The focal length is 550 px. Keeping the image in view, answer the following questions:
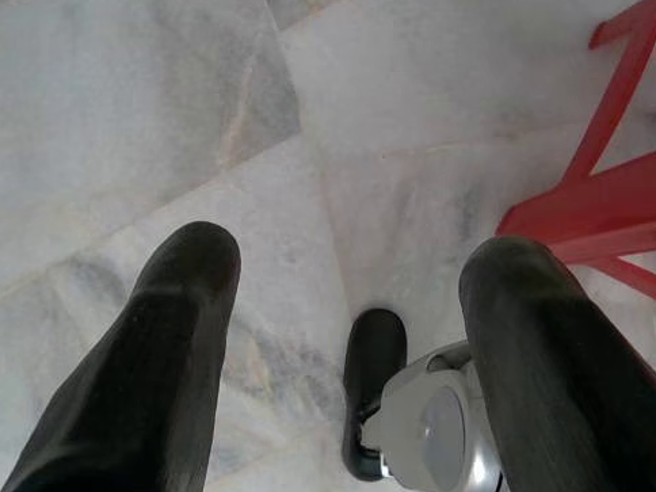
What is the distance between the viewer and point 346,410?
2.161ft

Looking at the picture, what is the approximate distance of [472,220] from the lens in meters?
0.687

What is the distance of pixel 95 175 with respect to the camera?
675 mm

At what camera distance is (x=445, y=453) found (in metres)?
0.287

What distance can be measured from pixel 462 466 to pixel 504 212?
1.547 feet

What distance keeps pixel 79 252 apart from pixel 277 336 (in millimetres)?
264

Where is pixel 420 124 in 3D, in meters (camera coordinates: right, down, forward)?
(0.115, -0.153, 0.695)

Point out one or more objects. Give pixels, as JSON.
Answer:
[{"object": "red stool leg", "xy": [632, 205]}]

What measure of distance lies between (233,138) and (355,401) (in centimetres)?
34.9

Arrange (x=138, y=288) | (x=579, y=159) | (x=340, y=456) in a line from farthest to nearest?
(x=340, y=456), (x=579, y=159), (x=138, y=288)

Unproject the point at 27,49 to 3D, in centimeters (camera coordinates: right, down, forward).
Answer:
(-38.4, -25.1, 68.6)

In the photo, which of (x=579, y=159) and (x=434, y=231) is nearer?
(x=579, y=159)

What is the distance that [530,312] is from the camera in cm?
7.8

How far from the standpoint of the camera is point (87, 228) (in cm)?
66.9

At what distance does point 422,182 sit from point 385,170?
0.048m

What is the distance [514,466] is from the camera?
0.083 metres

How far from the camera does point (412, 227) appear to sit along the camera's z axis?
683 millimetres

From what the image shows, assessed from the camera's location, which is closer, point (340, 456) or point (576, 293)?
point (576, 293)
